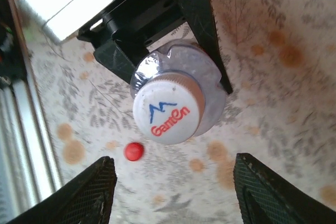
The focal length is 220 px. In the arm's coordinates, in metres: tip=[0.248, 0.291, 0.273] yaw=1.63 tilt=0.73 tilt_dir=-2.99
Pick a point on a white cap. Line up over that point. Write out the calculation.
White cap: pixel (169, 110)
Going straight down, the gripper lands at: (189, 153)
Gap right in the picture ~ -0.002 m
Gap up in the picture ~ 0.023 m
Picture right, in the arm's axes = (cos(yaw), sin(yaw)) = (cos(1.63), sin(1.63)) = (-0.059, 0.998)
Picture up, in the arm's axes = (-sin(yaw), cos(yaw)) = (-0.998, -0.059)
Move = gap right * picture right + gap up * picture up = -0.002 * (-0.059, 0.998) + 0.023 * (-0.998, -0.059) = (-0.023, -0.003) m
Goal = tip + move = (0.248, 0.291) + (-0.023, -0.003) = (0.225, 0.288) m
Distance to move = sqrt((-0.023)**2 + (-0.003)**2) = 0.023 m
Lined up before moving (within 0.02 m)? 0.023 >= 0.02, so no
